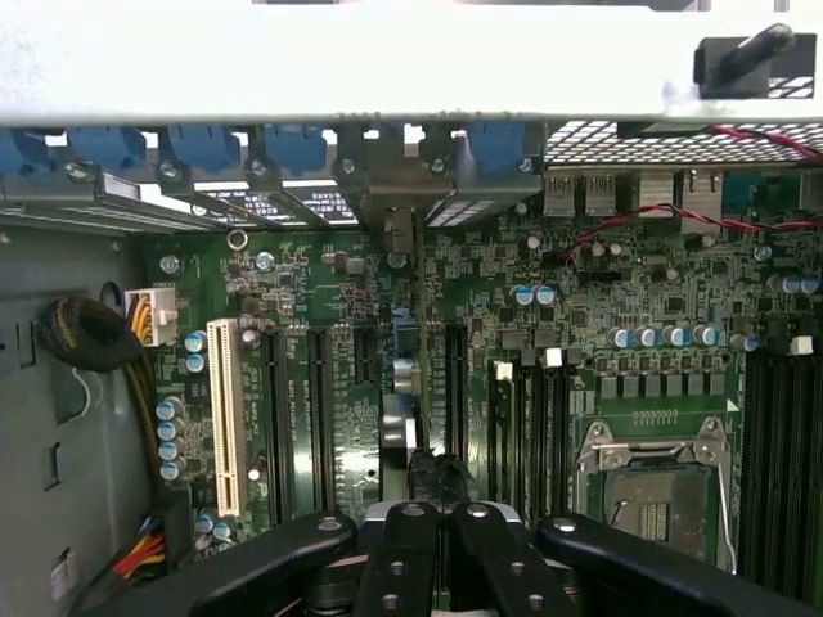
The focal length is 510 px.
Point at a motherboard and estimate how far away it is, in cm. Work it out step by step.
Location: (587, 375)
Edge pixels: (156, 371), (763, 389)
Span in the image = √((763 − 156)² + (389 − 371)²) = 607 px
Actual span ≈ 28.1 cm
Depth = focal length × actual span / span in the image = 510 × 28.1 / 607 = 23.6 cm
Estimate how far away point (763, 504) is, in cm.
24.4
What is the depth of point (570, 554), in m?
0.091
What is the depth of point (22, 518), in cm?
15.5
